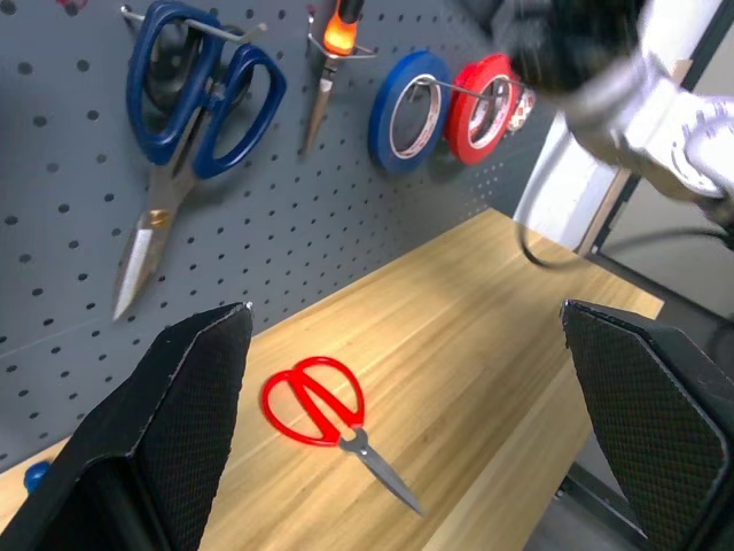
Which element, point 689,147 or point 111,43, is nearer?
point 111,43

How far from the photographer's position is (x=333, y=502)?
1.058 feet

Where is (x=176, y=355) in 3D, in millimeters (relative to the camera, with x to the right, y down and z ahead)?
(-30, 12, 72)

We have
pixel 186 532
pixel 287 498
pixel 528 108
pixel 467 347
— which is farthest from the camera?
pixel 528 108

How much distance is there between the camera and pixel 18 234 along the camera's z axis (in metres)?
0.234

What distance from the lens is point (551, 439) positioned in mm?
399

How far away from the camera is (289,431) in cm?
35.6

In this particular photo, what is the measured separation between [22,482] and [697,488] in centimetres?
37.5

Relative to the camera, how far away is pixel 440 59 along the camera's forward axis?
0.404 metres

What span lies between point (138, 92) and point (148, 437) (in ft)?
0.703

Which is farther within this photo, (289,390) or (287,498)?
(289,390)

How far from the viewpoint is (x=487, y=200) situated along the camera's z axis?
0.703 meters

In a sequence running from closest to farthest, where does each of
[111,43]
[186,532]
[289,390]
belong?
[186,532]
[111,43]
[289,390]

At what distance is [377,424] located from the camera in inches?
14.91

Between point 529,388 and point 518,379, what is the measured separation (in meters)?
0.013

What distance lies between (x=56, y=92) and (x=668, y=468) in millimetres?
266

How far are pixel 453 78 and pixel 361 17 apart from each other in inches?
5.93

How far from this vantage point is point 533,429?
1.322ft

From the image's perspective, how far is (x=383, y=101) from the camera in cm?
37.4

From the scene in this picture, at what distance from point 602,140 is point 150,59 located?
10.37 inches

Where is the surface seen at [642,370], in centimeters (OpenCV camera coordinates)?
(4.7, 1.5, 7.5)

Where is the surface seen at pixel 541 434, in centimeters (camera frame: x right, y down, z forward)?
(15.9, 14.0, 40.1)

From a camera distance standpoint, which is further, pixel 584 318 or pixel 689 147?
pixel 689 147
